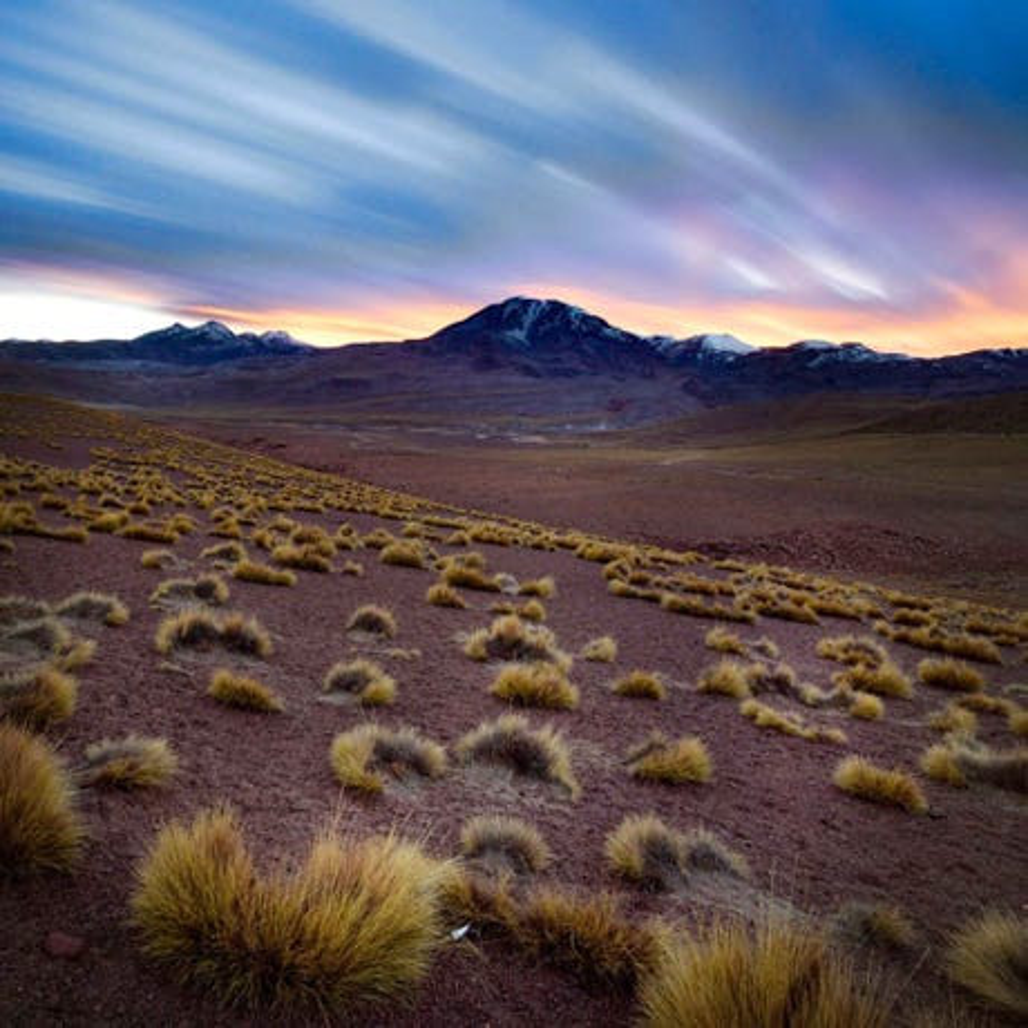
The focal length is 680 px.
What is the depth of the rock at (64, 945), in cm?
264.8
